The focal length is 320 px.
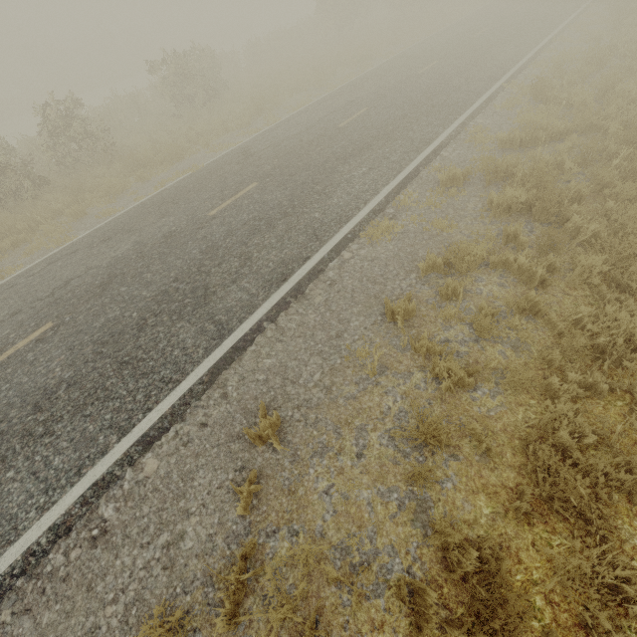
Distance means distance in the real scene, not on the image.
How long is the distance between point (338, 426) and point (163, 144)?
46.9 ft

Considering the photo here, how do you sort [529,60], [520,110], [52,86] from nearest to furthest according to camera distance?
[520,110]
[529,60]
[52,86]

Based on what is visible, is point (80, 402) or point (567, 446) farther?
point (80, 402)

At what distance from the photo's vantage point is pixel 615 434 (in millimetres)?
3270

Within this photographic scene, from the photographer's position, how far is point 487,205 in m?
6.48

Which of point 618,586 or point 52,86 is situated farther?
point 52,86

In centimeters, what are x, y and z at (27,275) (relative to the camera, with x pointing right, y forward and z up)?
(-733, 802, 109)

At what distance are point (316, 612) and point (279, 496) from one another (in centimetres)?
104

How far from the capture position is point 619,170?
618cm

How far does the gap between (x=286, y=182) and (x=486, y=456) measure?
7684 millimetres

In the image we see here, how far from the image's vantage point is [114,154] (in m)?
13.9

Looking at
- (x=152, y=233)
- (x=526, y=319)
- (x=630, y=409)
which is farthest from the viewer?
(x=152, y=233)

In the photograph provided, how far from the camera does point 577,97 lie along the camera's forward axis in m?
7.82

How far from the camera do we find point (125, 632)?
117 inches

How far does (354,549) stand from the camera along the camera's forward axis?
2928 mm

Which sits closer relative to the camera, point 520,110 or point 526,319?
point 526,319

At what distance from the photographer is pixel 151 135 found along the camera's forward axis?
15.1m

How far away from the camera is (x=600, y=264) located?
4.48m

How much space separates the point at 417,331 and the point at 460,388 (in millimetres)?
1025

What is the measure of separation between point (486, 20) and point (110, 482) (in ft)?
88.8

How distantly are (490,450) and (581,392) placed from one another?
1313 mm

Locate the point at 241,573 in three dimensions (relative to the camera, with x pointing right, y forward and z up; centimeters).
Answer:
(-73, 299, -240)

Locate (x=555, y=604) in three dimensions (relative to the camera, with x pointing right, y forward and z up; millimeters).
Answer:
(2012, 2699, -2425)
